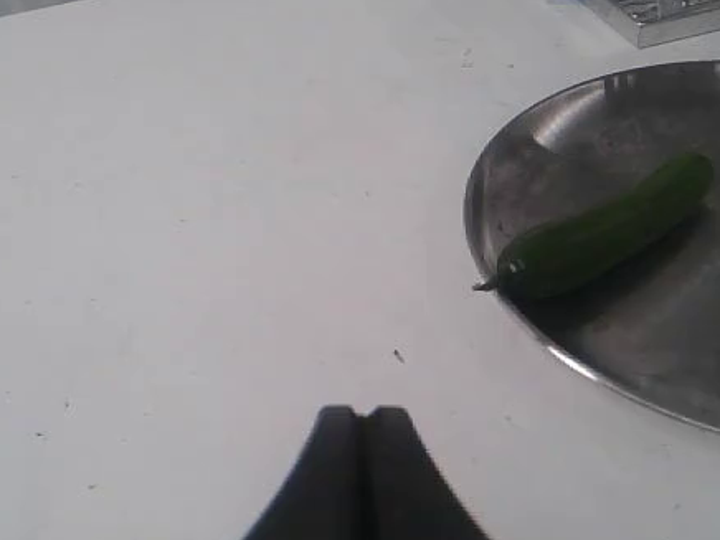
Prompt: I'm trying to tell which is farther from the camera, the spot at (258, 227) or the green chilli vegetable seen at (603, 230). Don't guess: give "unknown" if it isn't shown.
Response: The spot at (258, 227).

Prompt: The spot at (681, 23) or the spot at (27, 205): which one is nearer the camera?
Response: The spot at (27, 205).

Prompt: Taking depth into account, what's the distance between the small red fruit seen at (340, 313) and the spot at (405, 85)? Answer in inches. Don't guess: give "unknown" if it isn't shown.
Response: unknown

